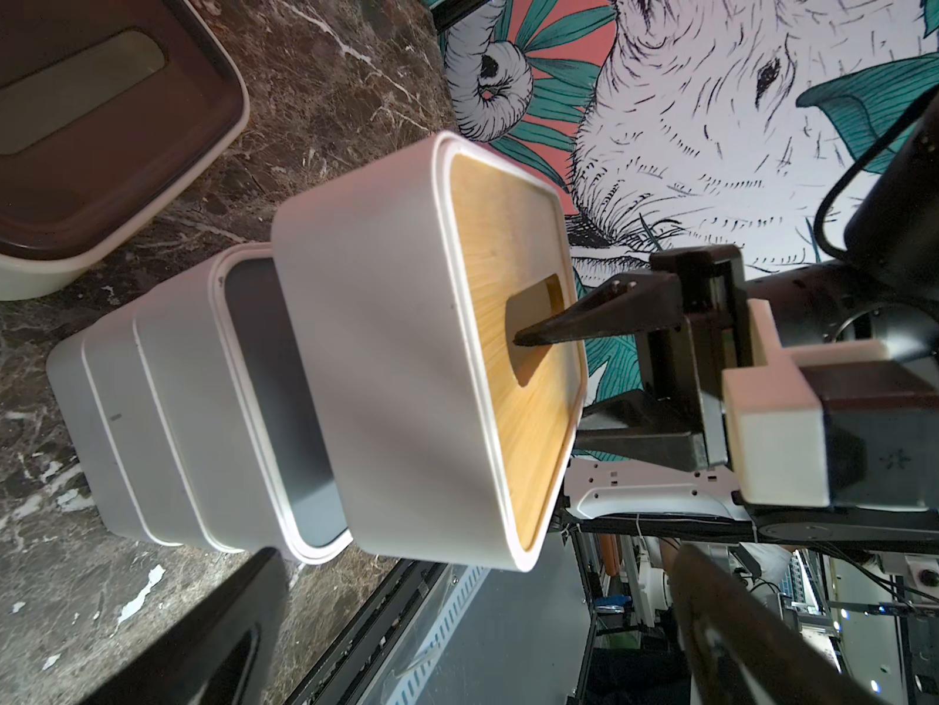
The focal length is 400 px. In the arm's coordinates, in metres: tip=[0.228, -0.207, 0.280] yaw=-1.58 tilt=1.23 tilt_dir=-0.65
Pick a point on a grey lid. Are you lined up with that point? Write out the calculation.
Grey lid: pixel (280, 398)
Going straight down, the gripper lands at: (71, 538)
Gap right in the image ≈ -0.004 m
Gap up in the image ≈ 0.050 m
Image right, in the arm's axes = (cos(yaw), sin(yaw)) = (cos(-1.58), sin(-1.58)) = (-0.009, -1.000)
Image up, in the arm's axes = (-sin(yaw), cos(yaw)) = (1.000, -0.009)
Move = gap right × image right + gap up × image up = -0.004 × (-0.009, -1.000) + 0.050 × (1.000, -0.009) = (0.050, 0.004) m
Goal = tip + move = (0.228, -0.207) + (0.050, 0.004) = (0.278, -0.203) m
Length of the move = √(0.050² + 0.004²) = 0.050 m
Lined up (within 0.02 m)? 0.050 ≥ 0.02, so no
